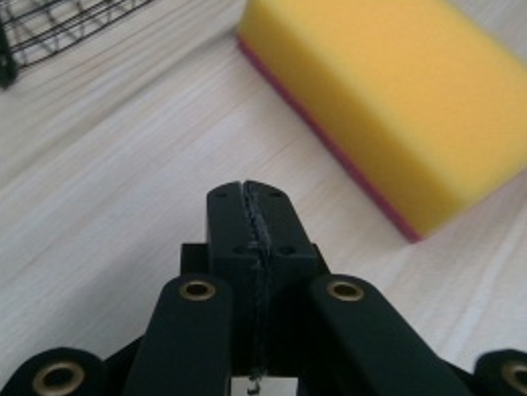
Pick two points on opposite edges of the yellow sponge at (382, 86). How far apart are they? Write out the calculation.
Physical size ≈ 7.3 cm
Endpoints: (323, 139), (463, 16)
Size in pixels = √((463 - 323)² + (139 - 16)²) = 186 px
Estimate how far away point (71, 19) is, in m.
0.187
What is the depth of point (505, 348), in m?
0.140
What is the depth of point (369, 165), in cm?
15.5
